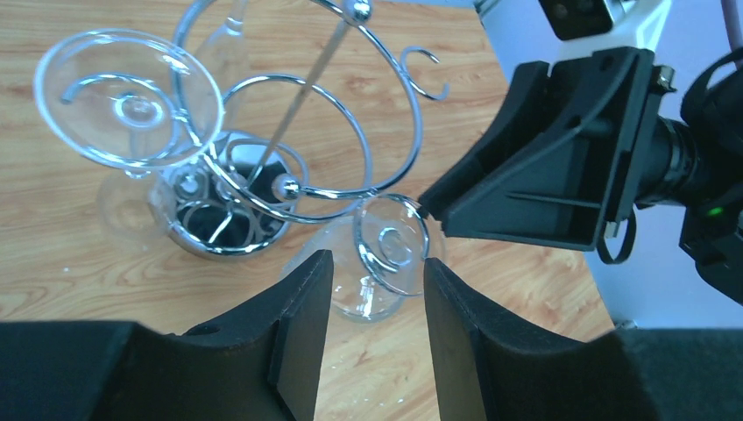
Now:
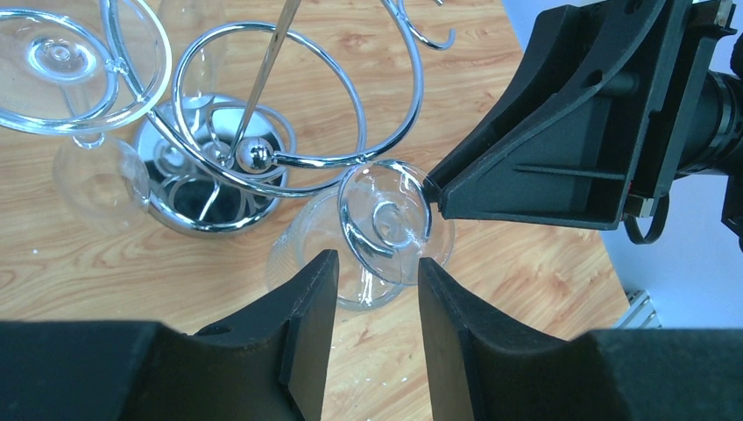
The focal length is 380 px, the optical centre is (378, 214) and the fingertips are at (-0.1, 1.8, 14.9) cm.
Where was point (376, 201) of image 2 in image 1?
[381, 227]
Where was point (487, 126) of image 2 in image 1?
[472, 158]
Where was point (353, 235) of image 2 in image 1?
[365, 254]
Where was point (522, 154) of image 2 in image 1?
[514, 183]
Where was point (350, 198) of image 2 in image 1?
[362, 224]
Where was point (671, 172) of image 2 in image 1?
[630, 200]
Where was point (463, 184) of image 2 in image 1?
[462, 207]
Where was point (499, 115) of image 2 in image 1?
[482, 149]
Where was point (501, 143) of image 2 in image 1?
[495, 173]
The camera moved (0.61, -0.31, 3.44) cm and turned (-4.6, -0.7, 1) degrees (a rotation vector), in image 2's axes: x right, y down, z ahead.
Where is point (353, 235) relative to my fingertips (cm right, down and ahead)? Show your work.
Same point in image 1: (365, 254)
Lens distortion: small
Corrected for the turn = (365, 254) rotated by (4.6, 0.7, -1) degrees = (370, 224)
Shift in x = 370 - 353 = 17 px
Pixels from centre = 370 - 378 = -8 px
Depth = (focal length × move right - pixels from centre × move ahead) / shift = (380 × 0.61 - (-8) × 3.44) / 17 = (231.8 - (-27.52)) / 17 = 259.32 / 17 = 15.3 cm
Right of the camera = (x - centre x) × depth / focal length = (353 - 378) × 15.3 / 380 = -1.0 cm
Down from the camera = (y - centre y) × depth / focal length = (235 - 214) × 15.3 / 380 = 0.8 cm
Offset = (right, down, depth) - fingertips = (-1.0, 0.8, 15.3) - (-0.1, 1.8, 14.9) = (-0.9, -1.0, 0.4) cm
Between the fingers? maybe
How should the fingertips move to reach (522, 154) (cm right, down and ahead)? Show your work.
Same point in image 1: (514, 183)
Lens distortion: small
Corrected for the turn = (514, 183) rotated by (4.6, 0.7, -1) degrees = (520, 149)
Shift in y = 149 - 154 = -5 px, too small to triangulate
Depth by eye ≈ 16.0 cm
Right of the camera = (x - centre x) × depth / focal length = (522 - 378) × 16.0 / 380 = 6.1 cm
Down from the camera = (y - centre y) × depth / focal length = (154 - 214) × 16.0 / 380 = -2.5 cm
Offset = (right, down, depth) - fingertips = (6.1, -2.5, 16.0) - (-0.1, 1.8, 14.9) = (6.2, -4.3, 1.1) cm
Between the fingers? no
